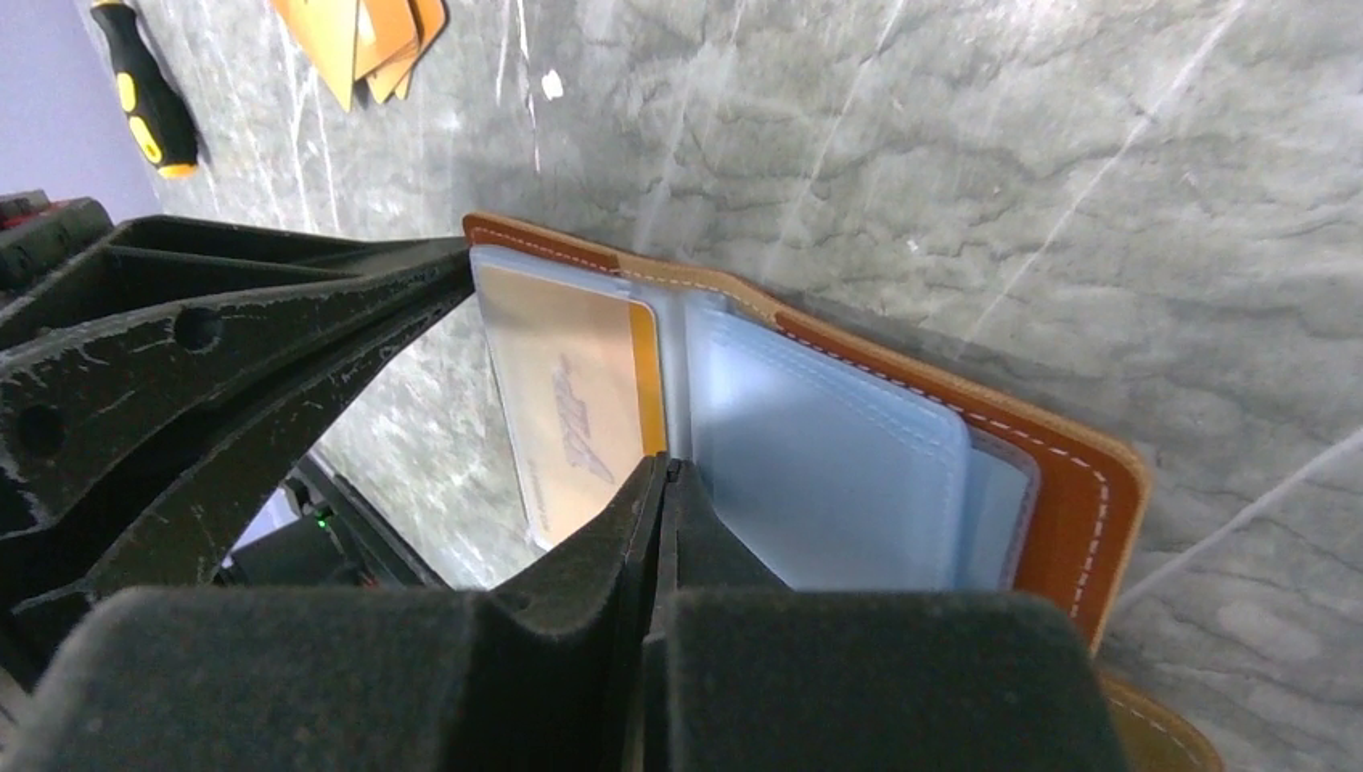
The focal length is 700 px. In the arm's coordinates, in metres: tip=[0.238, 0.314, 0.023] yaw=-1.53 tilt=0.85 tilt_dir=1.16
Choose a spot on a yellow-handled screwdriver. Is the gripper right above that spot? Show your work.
Yellow-handled screwdriver: at (153, 105)
Where the gripper would land: (709, 445)
Offset right in the image ~ -0.364 m
Offset up in the image ~ 0.037 m
Image right, in the arm's axes = (cos(yaw), sin(yaw)) = (cos(-1.53), sin(-1.53)) = (0.041, -0.999)
Image up, in the arm's axes = (-sin(yaw), cos(yaw)) = (0.999, 0.041)
Move = offset right * image right + offset up * image up = -0.364 * (0.041, -0.999) + 0.037 * (0.999, 0.041) = (0.022, 0.365) m
New position = tip + move = (0.238, 0.314) + (0.022, 0.365) = (0.260, 0.679) m
Length of the move = sqrt(0.022**2 + 0.365**2) = 0.366 m
Lined up (within 0.02 m)? 0.366 >= 0.02, so no
